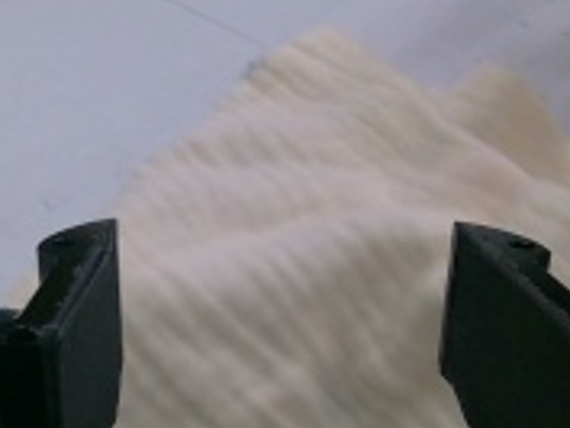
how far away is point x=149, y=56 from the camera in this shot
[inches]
12.2 inches
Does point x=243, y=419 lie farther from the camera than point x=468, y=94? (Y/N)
N
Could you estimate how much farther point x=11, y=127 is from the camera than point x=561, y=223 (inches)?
1.7 inches
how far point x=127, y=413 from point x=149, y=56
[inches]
7.2 inches
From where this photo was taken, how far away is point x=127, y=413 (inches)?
6.9 inches
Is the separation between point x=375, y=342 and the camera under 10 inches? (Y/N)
Y
